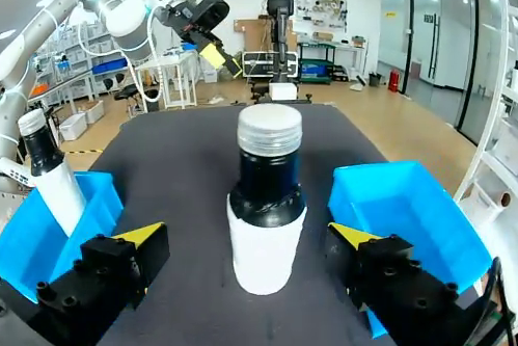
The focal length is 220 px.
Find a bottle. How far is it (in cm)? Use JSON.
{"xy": [267, 208], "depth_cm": 14.5}
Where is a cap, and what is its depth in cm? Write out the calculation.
Pixel: (270, 126)
Edge pixels: (238, 129), (301, 129)
Apparent size = 301 - 238 = 63 px
Real size ≈ 3.8 cm
Distance = focal length · real size / apparent size = 220 · 3.8 / 63 = 13.3 cm
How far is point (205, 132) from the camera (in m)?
0.549
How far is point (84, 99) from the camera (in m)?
3.466
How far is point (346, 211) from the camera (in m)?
0.266
